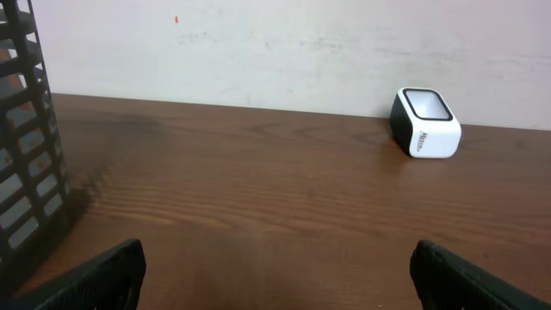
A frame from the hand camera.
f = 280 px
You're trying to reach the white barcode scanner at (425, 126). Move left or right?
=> right
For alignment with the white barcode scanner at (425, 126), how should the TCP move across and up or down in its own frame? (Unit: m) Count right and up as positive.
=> [0.245, -0.086]
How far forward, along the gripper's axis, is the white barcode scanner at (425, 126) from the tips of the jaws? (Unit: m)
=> 0.363
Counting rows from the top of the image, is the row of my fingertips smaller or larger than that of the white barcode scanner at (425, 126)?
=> larger
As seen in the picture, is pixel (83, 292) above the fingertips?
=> no
